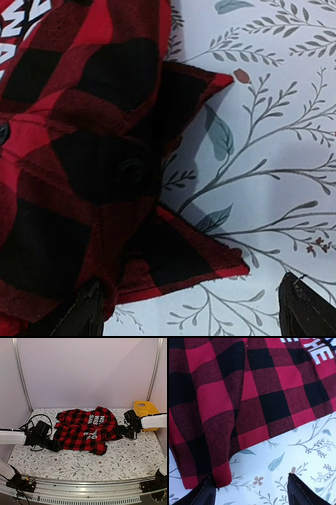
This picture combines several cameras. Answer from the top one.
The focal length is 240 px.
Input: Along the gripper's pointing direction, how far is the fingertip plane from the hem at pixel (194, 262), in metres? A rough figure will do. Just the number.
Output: 0.02
